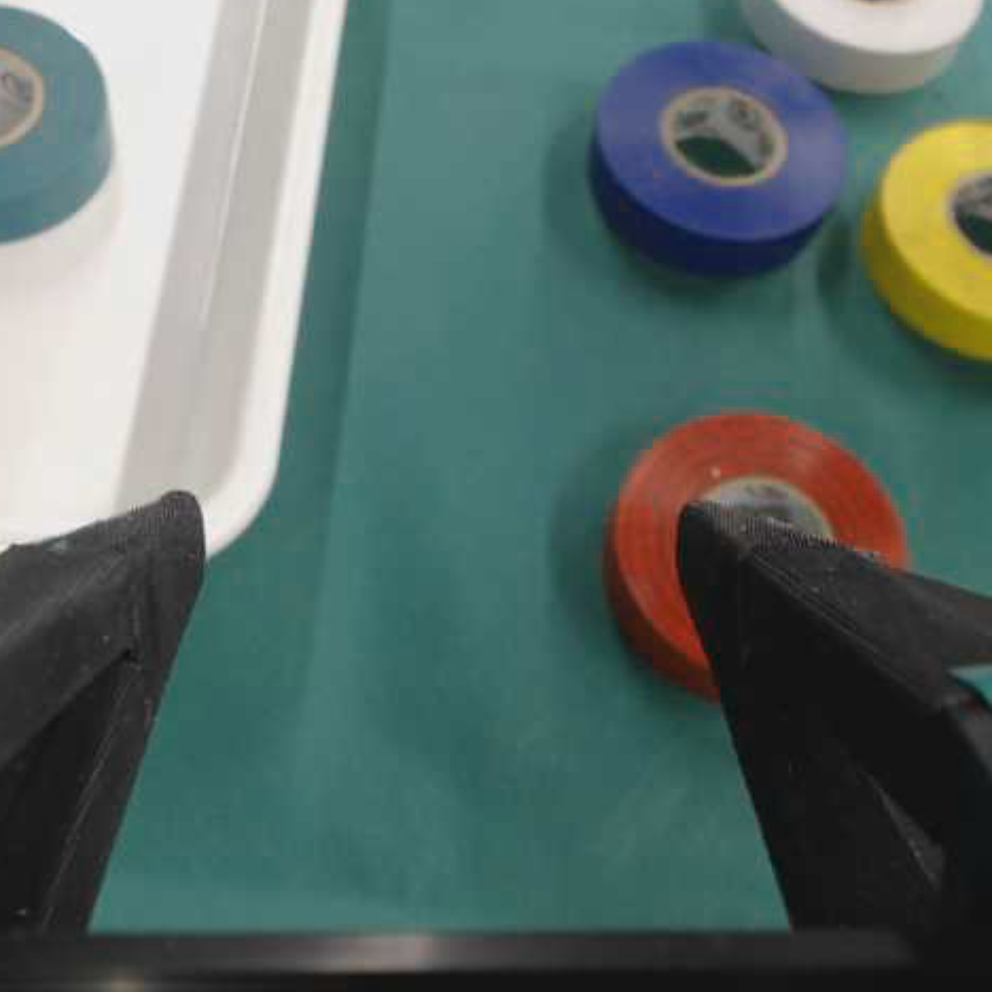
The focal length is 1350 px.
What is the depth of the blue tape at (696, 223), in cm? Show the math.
Actual span ~ 7.2 cm
Edge pixels: (596, 129), (841, 190)
Span in the image = sqrt((841 - 596)**2 + (190 - 129)**2) = 252 px
Depth = focal length * actual span / span in the image = 1350 * 7.2 / 252 = 38.6 cm
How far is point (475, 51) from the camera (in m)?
0.421
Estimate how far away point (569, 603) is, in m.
0.339
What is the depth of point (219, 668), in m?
0.321
